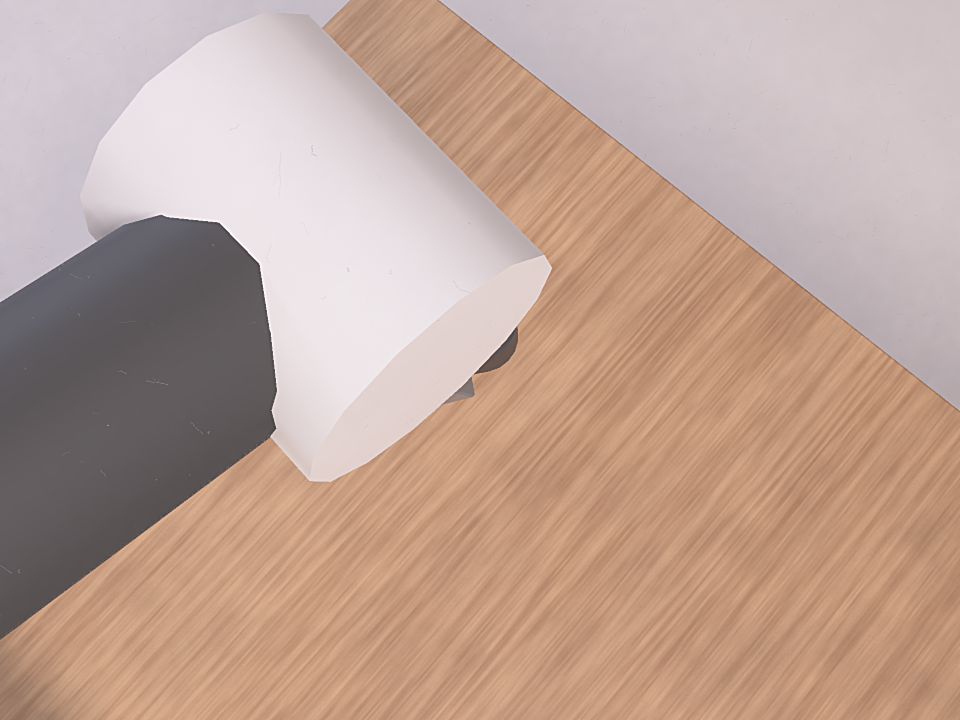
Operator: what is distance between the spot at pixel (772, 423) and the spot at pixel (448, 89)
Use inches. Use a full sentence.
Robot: As the crow flies, the spot at pixel (772, 423) to the spot at pixel (448, 89) is 14.0 inches.
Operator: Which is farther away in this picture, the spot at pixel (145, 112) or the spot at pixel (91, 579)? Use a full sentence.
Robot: For the spot at pixel (145, 112) versus the spot at pixel (91, 579), the deeper object is the spot at pixel (91, 579).
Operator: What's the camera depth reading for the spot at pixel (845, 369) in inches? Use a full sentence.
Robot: Measured from the camera, the spot at pixel (845, 369) is 35.9 inches away.
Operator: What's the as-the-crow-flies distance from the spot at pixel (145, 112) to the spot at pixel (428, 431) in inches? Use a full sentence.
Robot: The distance of the spot at pixel (145, 112) from the spot at pixel (428, 431) is about 21.4 inches.
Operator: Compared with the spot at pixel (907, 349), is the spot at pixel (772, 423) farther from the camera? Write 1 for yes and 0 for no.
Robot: 0
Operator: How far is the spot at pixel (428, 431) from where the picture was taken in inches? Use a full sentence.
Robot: The camera sees the spot at pixel (428, 431) at a depth of 35.3 inches.
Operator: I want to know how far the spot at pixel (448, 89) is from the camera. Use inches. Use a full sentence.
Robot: From the viewpoint of this photo, the spot at pixel (448, 89) is 38.1 inches away.
